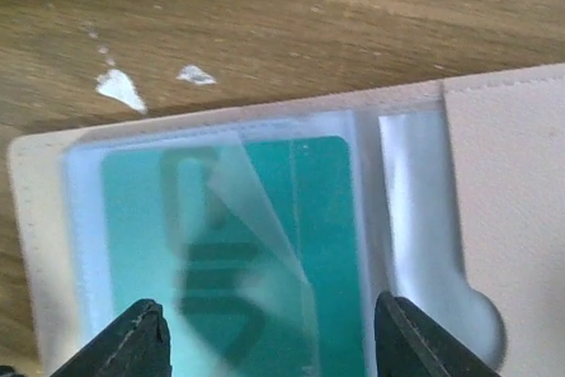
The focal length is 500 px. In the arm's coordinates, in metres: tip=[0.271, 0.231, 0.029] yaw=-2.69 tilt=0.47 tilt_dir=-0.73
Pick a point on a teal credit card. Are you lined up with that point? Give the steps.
Teal credit card: at (232, 234)
Going straight down, the gripper lands at: (281, 310)
Error right in the picture ~ -0.010 m
Error up in the picture ~ 0.016 m
Picture right, in the arm's axes = (cos(yaw), sin(yaw)) = (cos(-2.69), sin(-2.69)) = (-0.900, -0.436)
Picture up, in the arm's axes = (-sin(yaw), cos(yaw)) = (0.436, -0.900)
Move = error right * picture right + error up * picture up = -0.010 * (-0.900, -0.436) + 0.016 * (0.436, -0.900) = (0.016, -0.010) m
Goal = tip + move = (0.271, 0.231) + (0.016, -0.010) = (0.287, 0.221) m
Distance to move = sqrt(0.016**2 + (-0.010)**2) = 0.019 m
Lined up (within 0.02 m)? 0.019 < 0.02, so yes
